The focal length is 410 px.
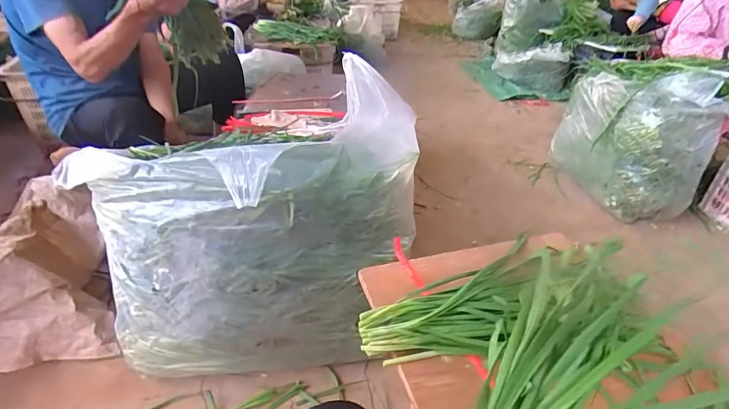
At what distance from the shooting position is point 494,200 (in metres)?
1.691

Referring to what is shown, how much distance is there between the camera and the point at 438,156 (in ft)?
5.962

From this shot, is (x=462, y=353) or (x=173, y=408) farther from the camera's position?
(x=173, y=408)

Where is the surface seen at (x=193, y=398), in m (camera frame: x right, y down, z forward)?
(-0.360, 0.409, 0.864)

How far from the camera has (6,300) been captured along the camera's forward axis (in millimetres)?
883

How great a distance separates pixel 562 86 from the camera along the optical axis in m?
2.542

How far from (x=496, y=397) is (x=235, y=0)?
2198 millimetres

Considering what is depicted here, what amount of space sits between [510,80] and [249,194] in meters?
2.419

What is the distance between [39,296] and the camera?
91.6cm

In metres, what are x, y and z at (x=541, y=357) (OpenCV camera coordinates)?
(0.162, 0.140, 0.374)

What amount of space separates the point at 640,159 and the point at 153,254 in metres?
1.464

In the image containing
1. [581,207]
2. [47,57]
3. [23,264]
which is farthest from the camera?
[581,207]

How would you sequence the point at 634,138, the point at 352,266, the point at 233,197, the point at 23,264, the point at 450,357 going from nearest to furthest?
1. the point at 450,357
2. the point at 233,197
3. the point at 352,266
4. the point at 23,264
5. the point at 634,138

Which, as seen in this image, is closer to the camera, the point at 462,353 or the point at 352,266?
the point at 462,353

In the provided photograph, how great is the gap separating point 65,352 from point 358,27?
2.402 meters

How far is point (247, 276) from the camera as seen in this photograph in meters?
0.769

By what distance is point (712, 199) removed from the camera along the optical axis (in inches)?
60.63

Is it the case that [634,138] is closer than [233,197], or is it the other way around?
[233,197]

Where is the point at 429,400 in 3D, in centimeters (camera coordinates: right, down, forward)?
(7.7, 23.2, 48.6)

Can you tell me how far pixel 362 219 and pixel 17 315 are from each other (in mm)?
785

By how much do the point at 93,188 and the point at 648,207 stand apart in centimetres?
160.1

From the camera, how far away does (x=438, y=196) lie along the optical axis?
64.49 inches

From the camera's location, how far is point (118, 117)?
103.7cm
